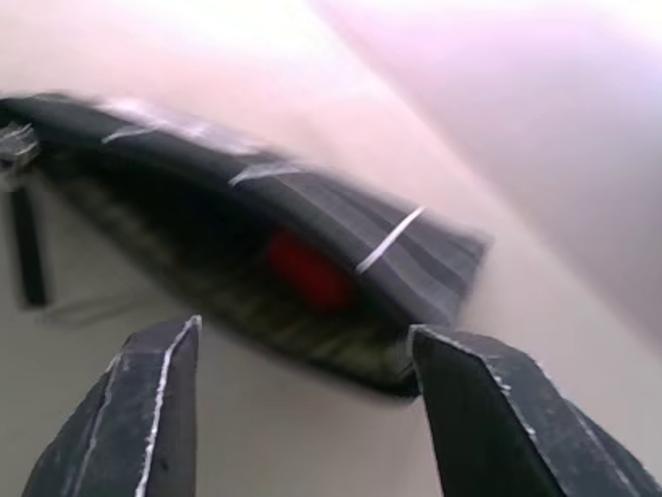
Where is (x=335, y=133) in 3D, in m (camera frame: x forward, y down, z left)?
(0.274, -0.049, -0.001)

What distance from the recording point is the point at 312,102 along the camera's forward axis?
0.935 feet

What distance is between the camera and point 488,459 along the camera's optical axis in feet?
0.244

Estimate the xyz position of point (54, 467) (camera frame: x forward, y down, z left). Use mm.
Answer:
(60, 22, 27)

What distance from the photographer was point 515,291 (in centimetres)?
23.1

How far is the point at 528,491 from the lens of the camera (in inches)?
2.61

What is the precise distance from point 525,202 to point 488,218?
18mm

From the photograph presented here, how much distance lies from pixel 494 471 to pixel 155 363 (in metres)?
0.040

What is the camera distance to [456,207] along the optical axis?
0.837 ft

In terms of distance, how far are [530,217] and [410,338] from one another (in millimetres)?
167

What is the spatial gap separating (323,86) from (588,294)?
0.143 metres

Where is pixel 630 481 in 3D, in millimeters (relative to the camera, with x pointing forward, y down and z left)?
(65, 23, -29)

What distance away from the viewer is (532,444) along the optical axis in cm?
6.7

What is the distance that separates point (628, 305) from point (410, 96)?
12.9 centimetres

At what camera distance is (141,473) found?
59 millimetres

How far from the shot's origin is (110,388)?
6.9cm

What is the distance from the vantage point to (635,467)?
66 millimetres
